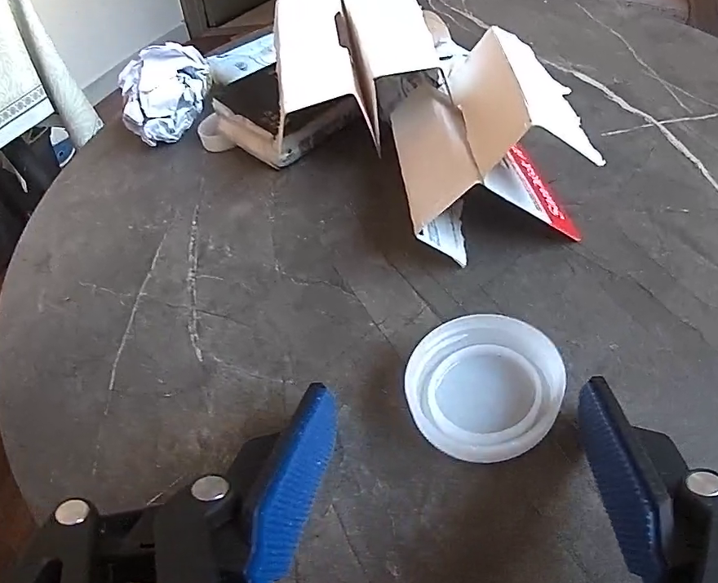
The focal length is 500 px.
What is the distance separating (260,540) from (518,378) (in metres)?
0.081

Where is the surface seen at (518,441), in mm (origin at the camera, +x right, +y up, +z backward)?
(39, -38, -117)

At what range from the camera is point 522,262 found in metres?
0.158

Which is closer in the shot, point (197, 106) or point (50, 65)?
point (197, 106)

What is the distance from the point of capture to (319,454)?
0.109 meters

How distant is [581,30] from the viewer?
0.949 feet

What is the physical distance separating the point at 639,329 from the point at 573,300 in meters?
0.023

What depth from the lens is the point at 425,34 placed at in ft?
0.544

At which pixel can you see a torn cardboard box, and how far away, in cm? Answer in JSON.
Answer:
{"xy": [376, 67], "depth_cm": 16.2}

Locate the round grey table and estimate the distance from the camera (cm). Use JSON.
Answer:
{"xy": [702, 279], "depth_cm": 13.7}

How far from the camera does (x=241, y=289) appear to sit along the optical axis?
17.4 centimetres

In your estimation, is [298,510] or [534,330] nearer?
[298,510]

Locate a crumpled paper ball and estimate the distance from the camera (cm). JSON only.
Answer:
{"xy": [166, 95], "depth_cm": 23.8}

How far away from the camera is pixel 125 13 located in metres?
1.869

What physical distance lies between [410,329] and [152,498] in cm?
9.3

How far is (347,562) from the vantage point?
0.351 ft

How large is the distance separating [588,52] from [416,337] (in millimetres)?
236

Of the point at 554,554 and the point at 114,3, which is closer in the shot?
the point at 554,554

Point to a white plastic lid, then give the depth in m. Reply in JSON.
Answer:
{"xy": [486, 401], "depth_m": 0.124}

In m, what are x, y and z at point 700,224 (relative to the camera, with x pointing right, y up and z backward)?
(0.125, 0.024, -0.153)

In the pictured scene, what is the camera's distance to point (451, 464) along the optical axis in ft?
0.389
